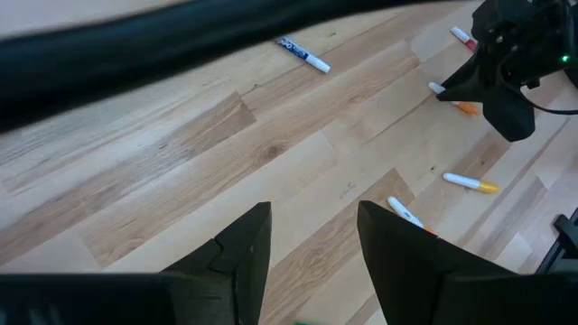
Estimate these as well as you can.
<question>Lateral shift needed to align the end effector with the orange-capped white marker near (486, 188)?</question>
<answer>248mm to the right</answer>
